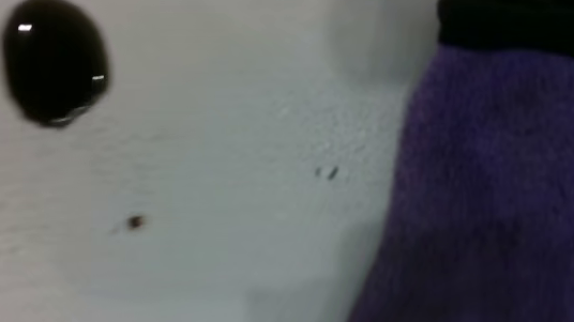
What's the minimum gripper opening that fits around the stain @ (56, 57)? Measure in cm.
about 3.0cm
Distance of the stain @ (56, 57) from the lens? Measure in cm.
about 17.5cm
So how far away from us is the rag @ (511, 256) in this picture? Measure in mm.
about 170mm
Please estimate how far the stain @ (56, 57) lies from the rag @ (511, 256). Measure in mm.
about 131mm
